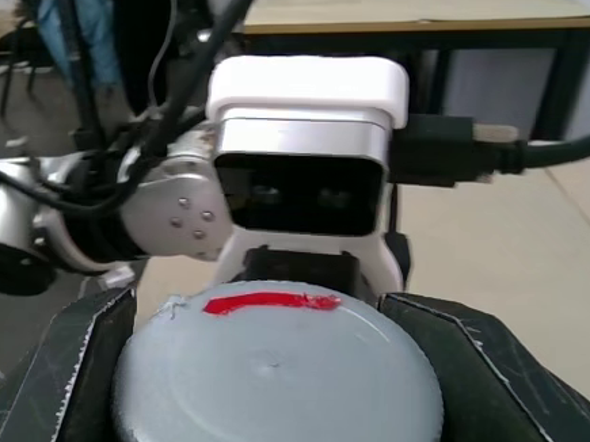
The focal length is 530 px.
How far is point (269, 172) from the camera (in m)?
0.123
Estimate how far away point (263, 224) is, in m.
0.145
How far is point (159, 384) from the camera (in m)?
0.073
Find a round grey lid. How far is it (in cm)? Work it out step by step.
Pixel: (280, 418)
Edge pixels: (114, 419), (441, 419)
Apparent size = 441 - 114 = 327 px
True size ≈ 4.3 cm
Distance = focal length · true size / apparent size = 530 · 4.3 / 327 = 7.0 cm
